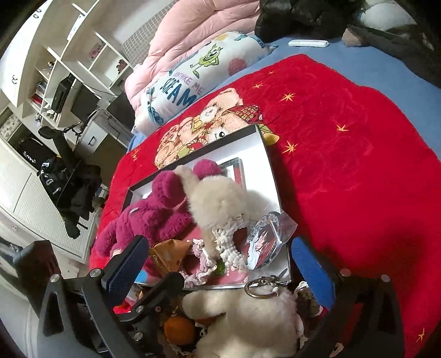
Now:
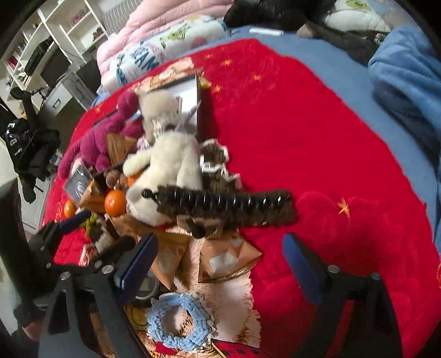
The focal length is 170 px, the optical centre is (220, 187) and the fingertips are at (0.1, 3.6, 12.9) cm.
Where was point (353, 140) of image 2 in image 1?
out of view
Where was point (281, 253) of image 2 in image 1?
out of view
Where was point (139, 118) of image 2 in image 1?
[186, 202]
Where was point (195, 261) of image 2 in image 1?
out of view
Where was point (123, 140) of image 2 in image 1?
[172, 249]
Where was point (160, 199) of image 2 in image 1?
out of view
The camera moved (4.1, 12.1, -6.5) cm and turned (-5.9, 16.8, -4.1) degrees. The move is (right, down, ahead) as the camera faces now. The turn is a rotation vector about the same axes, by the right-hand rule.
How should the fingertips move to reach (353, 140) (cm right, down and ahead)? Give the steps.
Same point in image 1: out of view, so can't triangulate
Estimated depth ≈ 15.4 cm
Right of the camera ≈ 16.2 cm
Down from the camera ≈ -5.6 cm
From the fingertips = (right, down, depth) − fingertips = (16.2, -5.6, 15.4) − (0.1, 3.6, 12.9) = (16.1, -9.2, 2.5) cm
Between the fingers? no
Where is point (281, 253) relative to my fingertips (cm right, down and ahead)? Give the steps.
Same point in image 1: out of view, so can't triangulate
Estimated depth ≈ 13.0 cm
Right of the camera ≈ 5.2 cm
Down from the camera ≈ 5.6 cm
From the fingertips = (right, down, depth) − fingertips = (5.2, 5.6, 13.0) − (0.1, 3.6, 12.9) = (5.1, 2.0, 0.1) cm
Between the fingers? no
